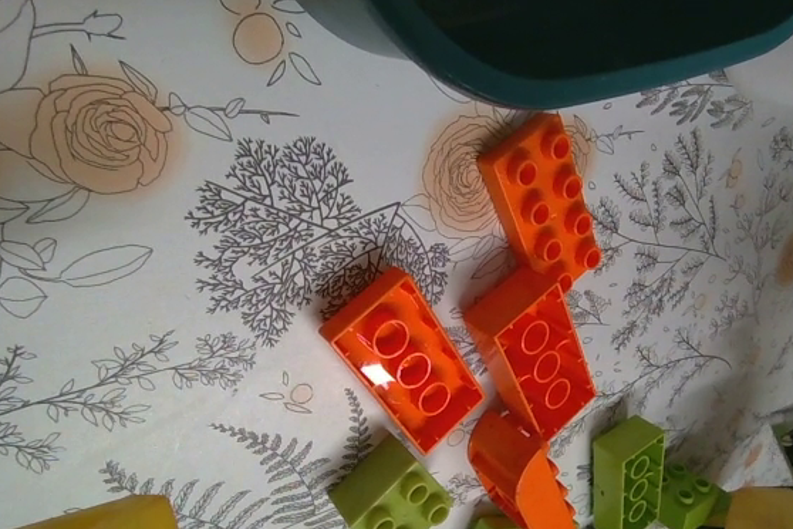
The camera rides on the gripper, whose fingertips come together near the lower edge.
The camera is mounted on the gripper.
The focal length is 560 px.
Q1. How far is the orange brick at (387, 333) from me, looking through this camera?
A1. 7.0 in

Q2. What is the depth gap between the gripper fingertips and the lime green studded plastic brick at (390, 501), along the approach direction only?
A2. 2.9 in

Q3. lateral offset of the lime green studded plastic brick at (390, 501) from the gripper fingers?
A3. 0.8 in to the left

